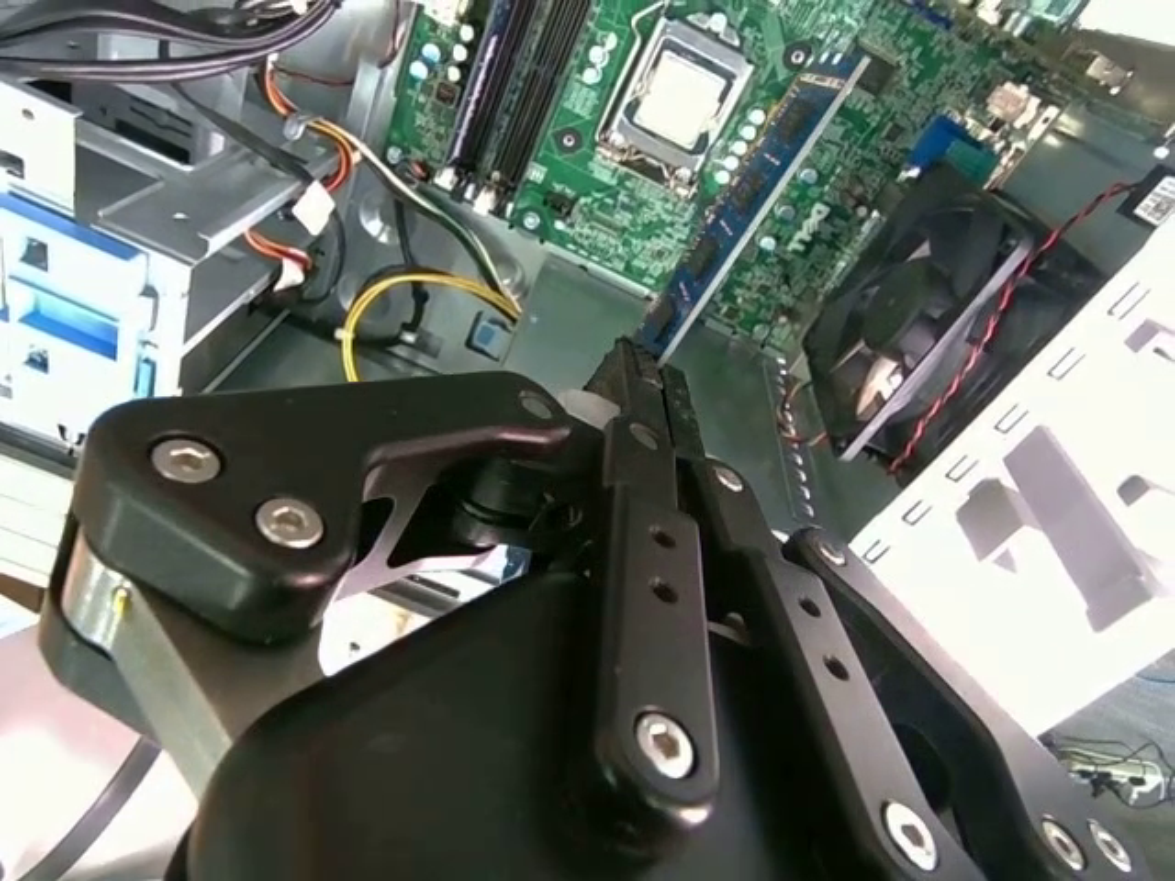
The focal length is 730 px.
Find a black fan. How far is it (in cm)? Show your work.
Position in the image: (895, 334)
Edge pixels: (828, 431), (1025, 215)
Span in pixels = sqrt((1025 - 828)^2 + (431 - 215)^2) = 292 px
Actual span: about 9.5 cm
Distance from the camera = focal length * actual span / span in pixels = 730 * 9.5 / 292 = 23.8 cm
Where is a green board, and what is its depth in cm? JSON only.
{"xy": [630, 230], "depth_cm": 36.0}
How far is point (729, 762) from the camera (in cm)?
7.5
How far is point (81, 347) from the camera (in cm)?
24.6
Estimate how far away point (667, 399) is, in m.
0.148
